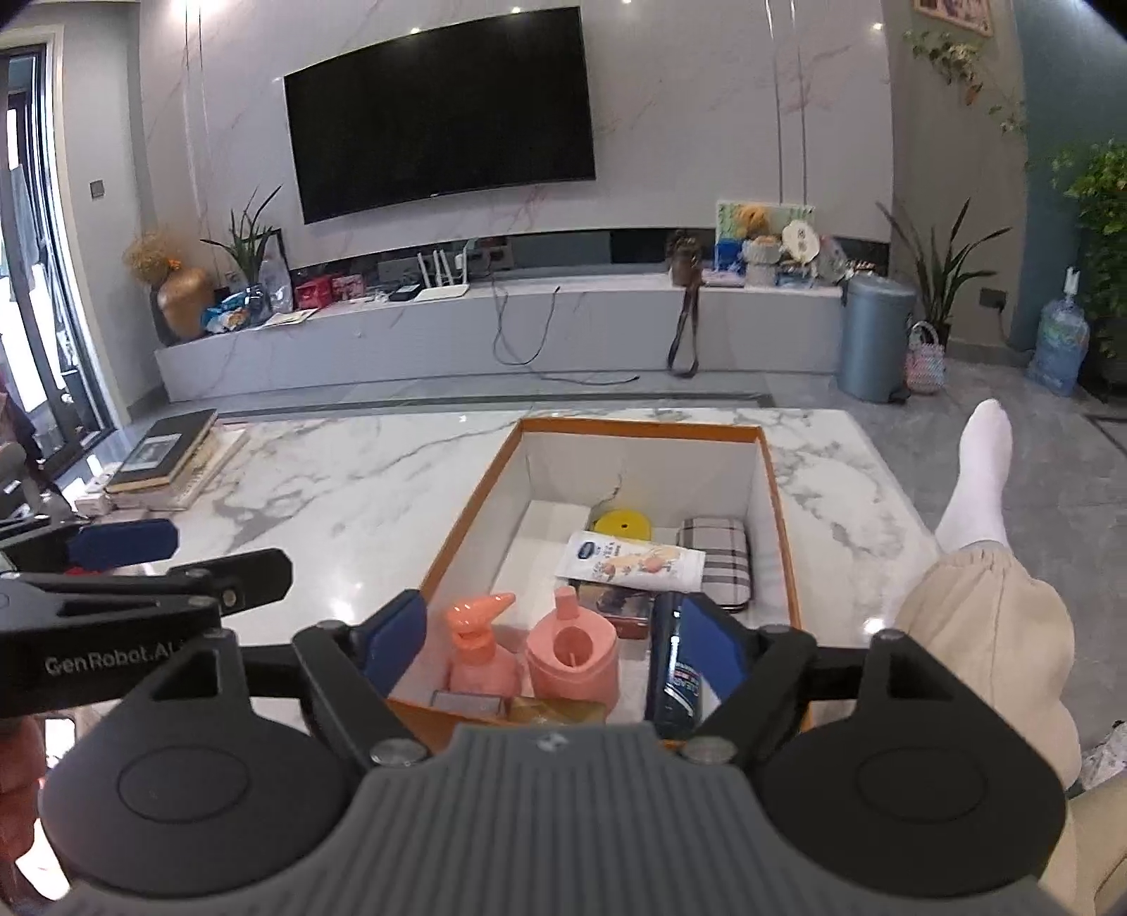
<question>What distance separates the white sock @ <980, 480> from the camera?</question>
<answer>I'd say 40.7 centimeters.</answer>
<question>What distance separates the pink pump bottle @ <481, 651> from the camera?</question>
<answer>I'd say 30.4 centimeters.</answer>
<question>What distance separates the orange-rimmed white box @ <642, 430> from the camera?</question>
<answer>I'd say 45.3 centimeters.</answer>
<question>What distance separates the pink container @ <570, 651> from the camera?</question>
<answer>I'd say 32.3 centimeters.</answer>
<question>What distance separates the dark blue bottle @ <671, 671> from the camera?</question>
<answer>I'd say 32.4 centimeters.</answer>
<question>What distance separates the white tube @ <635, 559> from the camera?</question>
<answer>I'd say 40.4 centimeters.</answer>
